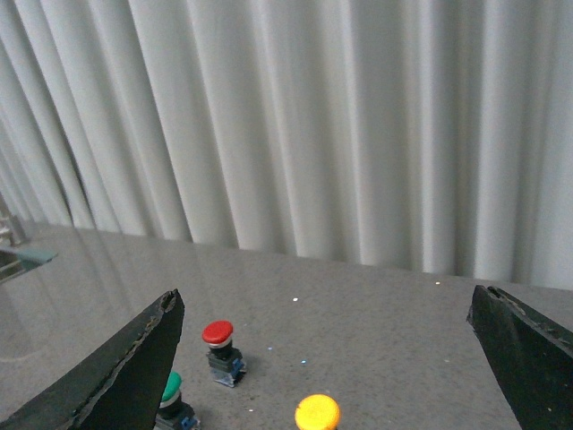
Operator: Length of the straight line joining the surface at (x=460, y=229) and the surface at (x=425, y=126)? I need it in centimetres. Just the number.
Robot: 19.4
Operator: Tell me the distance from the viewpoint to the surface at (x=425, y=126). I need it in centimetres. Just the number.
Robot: 55.0
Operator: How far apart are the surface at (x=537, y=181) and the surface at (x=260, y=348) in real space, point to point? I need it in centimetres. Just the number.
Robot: 47.7
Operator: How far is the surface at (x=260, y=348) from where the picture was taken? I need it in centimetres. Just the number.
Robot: 50.4
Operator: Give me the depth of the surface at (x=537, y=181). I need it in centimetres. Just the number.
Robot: 52.9
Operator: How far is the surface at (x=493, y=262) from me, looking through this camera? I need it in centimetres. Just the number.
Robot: 58.0
